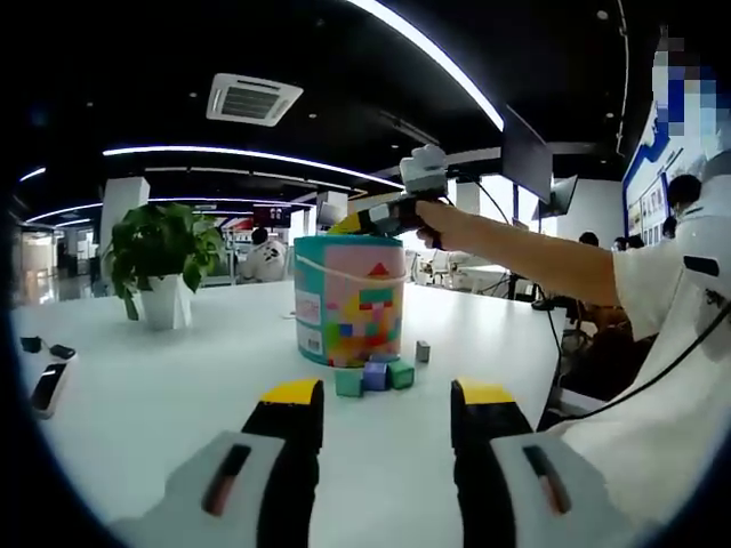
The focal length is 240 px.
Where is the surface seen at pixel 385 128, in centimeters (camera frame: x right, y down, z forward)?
(5.9, -241.5, 337.9)

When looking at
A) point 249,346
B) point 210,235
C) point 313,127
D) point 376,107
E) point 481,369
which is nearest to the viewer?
point 481,369

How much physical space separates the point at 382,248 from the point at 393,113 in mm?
3458

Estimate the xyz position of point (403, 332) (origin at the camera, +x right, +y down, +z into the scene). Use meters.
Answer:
(0.049, 0.122, 0.526)

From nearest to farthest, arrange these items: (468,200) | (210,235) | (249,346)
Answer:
(249,346) → (210,235) → (468,200)

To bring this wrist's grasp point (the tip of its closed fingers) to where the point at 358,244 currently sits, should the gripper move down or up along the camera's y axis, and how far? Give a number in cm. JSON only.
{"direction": "up", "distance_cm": 9.6}

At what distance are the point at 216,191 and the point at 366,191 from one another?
412.6 cm

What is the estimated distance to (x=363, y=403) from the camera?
0.27 m

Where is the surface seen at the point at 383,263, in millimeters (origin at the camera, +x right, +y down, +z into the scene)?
(2, -21, 352)

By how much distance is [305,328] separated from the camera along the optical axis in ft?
1.21

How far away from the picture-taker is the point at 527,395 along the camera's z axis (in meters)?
0.26

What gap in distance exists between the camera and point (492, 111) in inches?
80.37

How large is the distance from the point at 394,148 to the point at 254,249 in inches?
127.09

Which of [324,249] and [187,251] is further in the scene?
[187,251]

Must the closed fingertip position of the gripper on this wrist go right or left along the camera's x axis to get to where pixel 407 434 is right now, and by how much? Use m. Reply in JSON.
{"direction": "right", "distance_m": 0.029}

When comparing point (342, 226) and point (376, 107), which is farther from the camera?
point (376, 107)

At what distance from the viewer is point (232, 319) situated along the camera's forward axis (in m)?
0.54

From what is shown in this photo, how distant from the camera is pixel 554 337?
1.501 feet

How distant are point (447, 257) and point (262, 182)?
4.88 meters

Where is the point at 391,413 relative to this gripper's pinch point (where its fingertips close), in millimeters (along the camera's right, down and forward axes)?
(13, 107, 124)

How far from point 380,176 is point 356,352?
5527 mm

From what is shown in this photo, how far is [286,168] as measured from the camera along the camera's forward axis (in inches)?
188.69

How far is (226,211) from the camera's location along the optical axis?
5518 mm

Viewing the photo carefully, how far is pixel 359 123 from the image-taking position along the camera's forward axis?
3.18 m

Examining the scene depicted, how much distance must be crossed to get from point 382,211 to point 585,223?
4934 mm

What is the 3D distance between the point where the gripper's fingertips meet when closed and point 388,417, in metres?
0.16

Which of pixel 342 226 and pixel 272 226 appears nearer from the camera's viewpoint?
pixel 342 226
